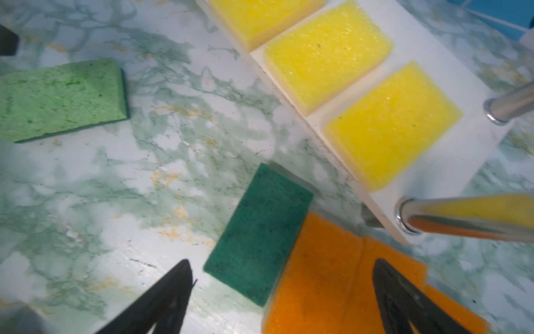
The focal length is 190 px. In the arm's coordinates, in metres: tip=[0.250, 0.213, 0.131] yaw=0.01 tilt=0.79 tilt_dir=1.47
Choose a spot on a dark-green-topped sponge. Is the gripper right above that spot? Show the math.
Dark-green-topped sponge: at (245, 262)
Where the gripper would land: (268, 247)
Error right in the image ≈ -0.022 m
Error up in the image ≈ -0.013 m
Image right, in the arm's axes = (cos(yaw), sin(yaw)) = (cos(0.01), sin(0.01)) = (1.000, 0.010)
Image up, in the arm's axes = (-sin(yaw), cos(yaw)) = (-0.010, 1.000)
Move = error right × image right + error up × image up = -0.022 × (1.000, 0.010) + (-0.013) × (-0.010, 1.000) = (-0.022, -0.013) m
Goal = tip + move = (0.250, 0.213) + (-0.022, -0.013) = (0.228, 0.200) m
Length of the move = √((-0.022)² + (-0.013)²) = 0.026 m
Lined up (within 0.02 m)? 0.026 ≥ 0.02, so no
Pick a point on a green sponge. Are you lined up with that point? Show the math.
Green sponge: at (65, 98)
Where the gripper would land: (268, 247)
Error right in the image ≈ -0.230 m
Error up in the image ≈ 0.147 m
Image right, in the arm's axes = (cos(yaw), sin(yaw)) = (cos(0.01), sin(0.01)) = (1.000, 0.010)
Image up, in the arm's axes = (-sin(yaw), cos(yaw)) = (-0.010, 1.000)
Move = error right × image right + error up × image up = -0.230 × (1.000, 0.010) + 0.147 × (-0.010, 1.000) = (-0.231, 0.145) m
Goal = tip + move = (0.250, 0.213) + (-0.231, 0.145) = (0.019, 0.358) m
Length of the move = √((-0.231)² + 0.145²) = 0.273 m
Lined up (within 0.02 m)? 0.273 ≥ 0.02, so no
